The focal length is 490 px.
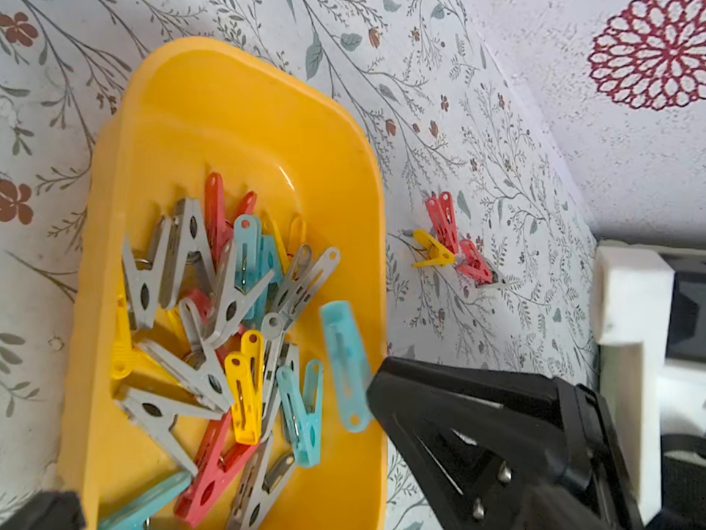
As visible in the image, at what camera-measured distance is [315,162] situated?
30.5 centimetres

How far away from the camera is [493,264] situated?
0.528m

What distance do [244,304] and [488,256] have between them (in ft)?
1.139

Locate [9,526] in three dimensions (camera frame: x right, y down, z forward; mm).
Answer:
(-55, 39, 76)

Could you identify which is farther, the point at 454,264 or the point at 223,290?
the point at 454,264

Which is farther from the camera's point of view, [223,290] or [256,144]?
[256,144]

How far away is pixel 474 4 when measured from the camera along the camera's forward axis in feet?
1.963

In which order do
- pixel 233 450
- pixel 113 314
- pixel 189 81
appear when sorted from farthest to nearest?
pixel 233 450, pixel 189 81, pixel 113 314

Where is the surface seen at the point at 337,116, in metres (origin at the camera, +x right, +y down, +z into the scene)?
(-0.011, -0.078, 0.272)

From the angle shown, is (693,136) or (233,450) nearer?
(233,450)

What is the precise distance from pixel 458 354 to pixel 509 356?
0.341 ft

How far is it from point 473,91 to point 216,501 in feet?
1.522

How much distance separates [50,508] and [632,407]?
0.198 meters

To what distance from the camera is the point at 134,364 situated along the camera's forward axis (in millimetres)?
226

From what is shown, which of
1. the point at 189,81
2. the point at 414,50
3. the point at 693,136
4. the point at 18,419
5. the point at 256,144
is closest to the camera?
the point at 18,419

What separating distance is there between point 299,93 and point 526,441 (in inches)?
7.24

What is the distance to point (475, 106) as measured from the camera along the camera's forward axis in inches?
21.61

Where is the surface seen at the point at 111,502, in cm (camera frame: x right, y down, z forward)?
(-11.0, 10.1, 22.0)

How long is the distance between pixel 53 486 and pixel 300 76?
0.271 metres

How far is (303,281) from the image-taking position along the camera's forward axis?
0.954 feet

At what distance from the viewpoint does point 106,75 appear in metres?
0.239

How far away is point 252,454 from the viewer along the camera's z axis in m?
0.266

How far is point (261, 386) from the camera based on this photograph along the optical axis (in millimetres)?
266
